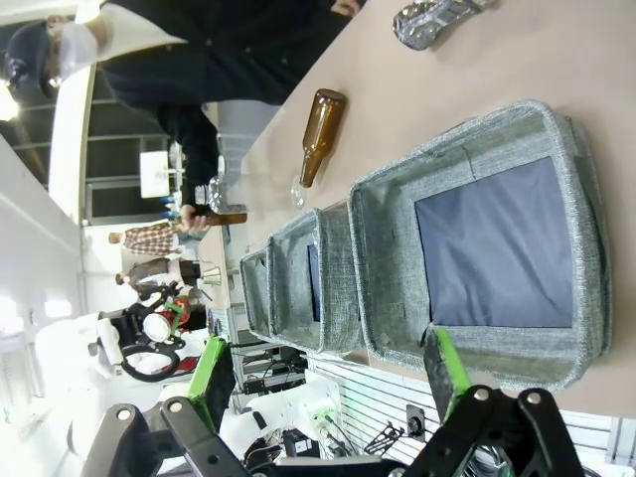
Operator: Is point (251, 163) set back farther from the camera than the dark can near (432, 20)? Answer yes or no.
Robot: Yes
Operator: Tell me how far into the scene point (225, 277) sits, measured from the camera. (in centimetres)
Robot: 237.5 centimetres from the camera.
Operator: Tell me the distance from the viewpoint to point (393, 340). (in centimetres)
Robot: Roughly 45.2 centimetres from the viewpoint.
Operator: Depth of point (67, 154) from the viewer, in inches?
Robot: I'd say 164.1 inches.
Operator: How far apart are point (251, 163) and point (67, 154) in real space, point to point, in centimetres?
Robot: I get 467.9 centimetres.
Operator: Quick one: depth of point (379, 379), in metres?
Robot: 0.817 metres or so.
